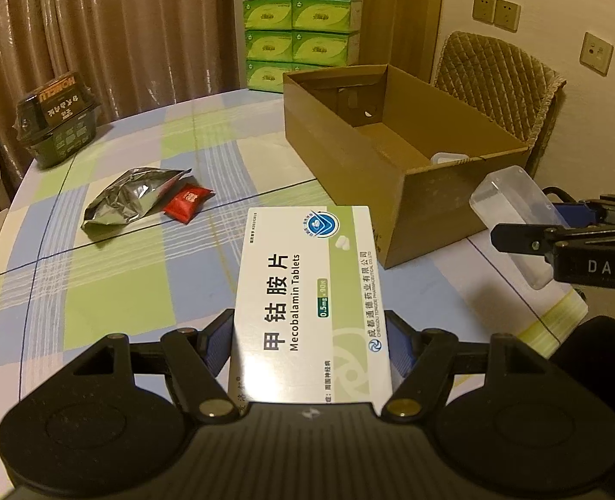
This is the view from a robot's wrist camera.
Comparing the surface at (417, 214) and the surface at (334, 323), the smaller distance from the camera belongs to the surface at (334, 323).
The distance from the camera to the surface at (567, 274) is 12 centimeters.
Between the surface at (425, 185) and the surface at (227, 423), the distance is 27 centimeters.
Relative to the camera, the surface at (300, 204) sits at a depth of 44 centimeters.
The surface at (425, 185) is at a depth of 28 centimeters.
